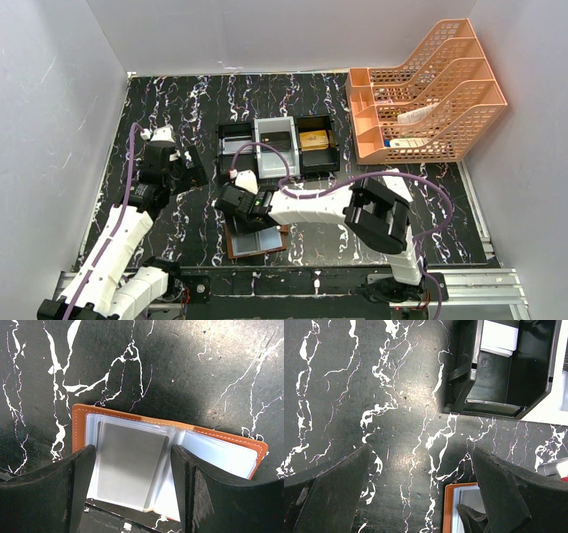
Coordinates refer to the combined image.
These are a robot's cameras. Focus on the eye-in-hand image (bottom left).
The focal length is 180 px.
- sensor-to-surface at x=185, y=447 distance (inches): 5.8
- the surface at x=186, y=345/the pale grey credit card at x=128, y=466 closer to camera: surface at x=186, y=345
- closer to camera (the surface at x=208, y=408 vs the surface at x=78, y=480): surface at x=78, y=480
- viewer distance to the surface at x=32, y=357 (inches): 5.6
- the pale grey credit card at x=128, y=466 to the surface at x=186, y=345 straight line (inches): 4.3
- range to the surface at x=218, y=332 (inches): 4.5
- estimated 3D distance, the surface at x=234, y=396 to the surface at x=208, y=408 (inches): 0.8
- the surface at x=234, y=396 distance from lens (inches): 5.0
